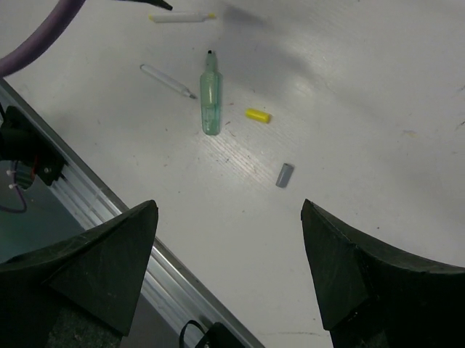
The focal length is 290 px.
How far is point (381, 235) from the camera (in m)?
0.328
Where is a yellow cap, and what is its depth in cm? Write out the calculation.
Location: (257, 115)
Opposite edges: (245, 111), (270, 119)
Apparent span = sqrt((270 - 245)^2 + (119 - 111)^2) = 26 px
True span: about 3.6 cm
Distance = focal length * true span / apparent span = 290 * 3.6 / 26 = 40.2 cm
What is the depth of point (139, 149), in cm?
47.1
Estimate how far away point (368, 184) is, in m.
0.330
